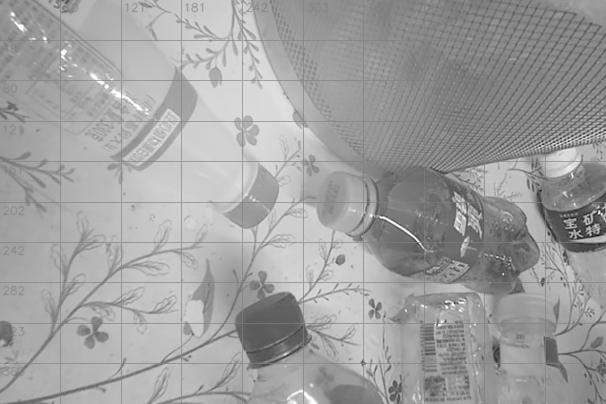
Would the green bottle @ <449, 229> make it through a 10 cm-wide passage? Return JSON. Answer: {"result": true}
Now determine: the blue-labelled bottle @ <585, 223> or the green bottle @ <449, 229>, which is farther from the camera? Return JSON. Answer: {"result": "blue-labelled bottle"}
